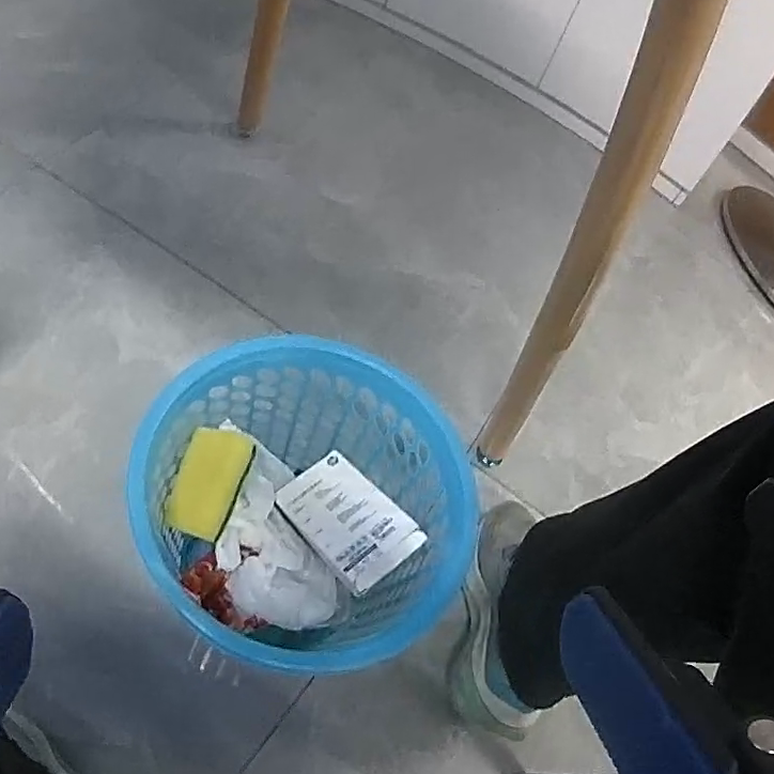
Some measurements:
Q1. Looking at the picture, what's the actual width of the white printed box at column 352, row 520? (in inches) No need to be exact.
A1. 3 inches

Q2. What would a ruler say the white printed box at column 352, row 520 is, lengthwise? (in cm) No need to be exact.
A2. 11 centimetres

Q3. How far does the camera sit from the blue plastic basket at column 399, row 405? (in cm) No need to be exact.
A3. 51 centimetres

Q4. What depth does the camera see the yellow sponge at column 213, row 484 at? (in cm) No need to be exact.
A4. 48 centimetres

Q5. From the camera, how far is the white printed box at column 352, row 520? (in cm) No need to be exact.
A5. 49 centimetres

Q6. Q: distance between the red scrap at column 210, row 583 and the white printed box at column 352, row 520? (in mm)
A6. 125 millimetres

